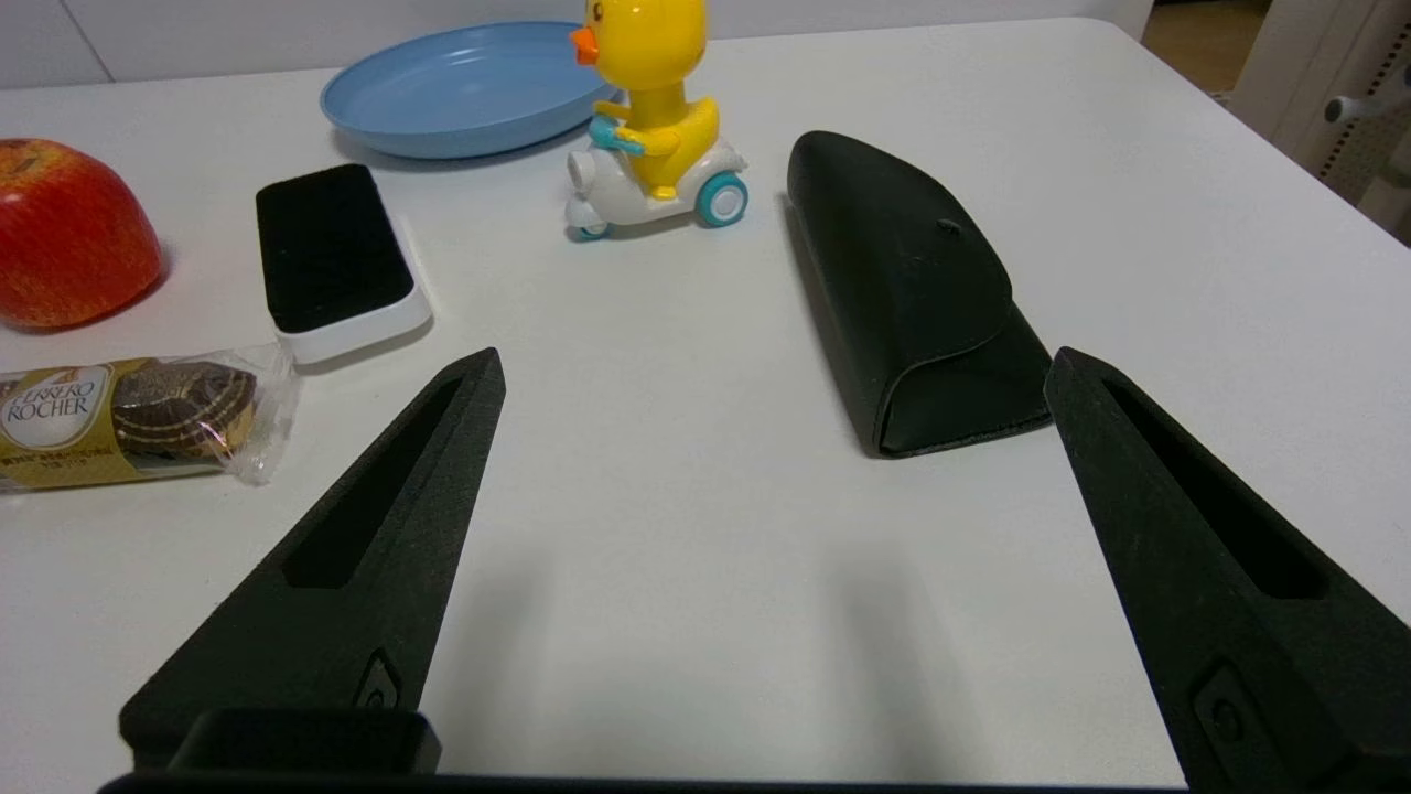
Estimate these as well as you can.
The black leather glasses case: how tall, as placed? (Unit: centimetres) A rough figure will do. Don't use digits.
four centimetres
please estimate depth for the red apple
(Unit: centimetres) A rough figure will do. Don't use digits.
thirty-one centimetres
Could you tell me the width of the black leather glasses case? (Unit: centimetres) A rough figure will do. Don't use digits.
six centimetres
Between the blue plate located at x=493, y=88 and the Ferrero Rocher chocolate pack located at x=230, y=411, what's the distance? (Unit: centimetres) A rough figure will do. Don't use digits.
thirty-three centimetres
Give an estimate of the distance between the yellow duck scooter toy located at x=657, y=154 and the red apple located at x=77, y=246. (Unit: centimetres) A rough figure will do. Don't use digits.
twenty-six centimetres
